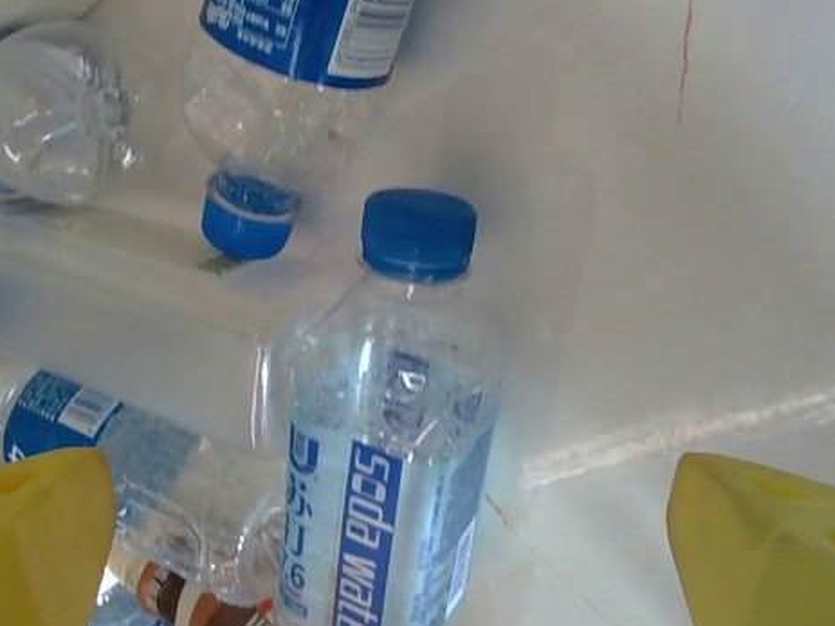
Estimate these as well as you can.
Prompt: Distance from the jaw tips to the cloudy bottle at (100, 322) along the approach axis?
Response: 136 mm

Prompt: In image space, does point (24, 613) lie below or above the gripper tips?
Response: Below

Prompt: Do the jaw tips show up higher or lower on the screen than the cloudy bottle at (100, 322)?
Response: Lower

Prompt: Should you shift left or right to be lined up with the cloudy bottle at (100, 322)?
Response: Left

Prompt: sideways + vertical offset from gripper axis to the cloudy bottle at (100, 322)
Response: Left by 101 mm / down by 66 mm

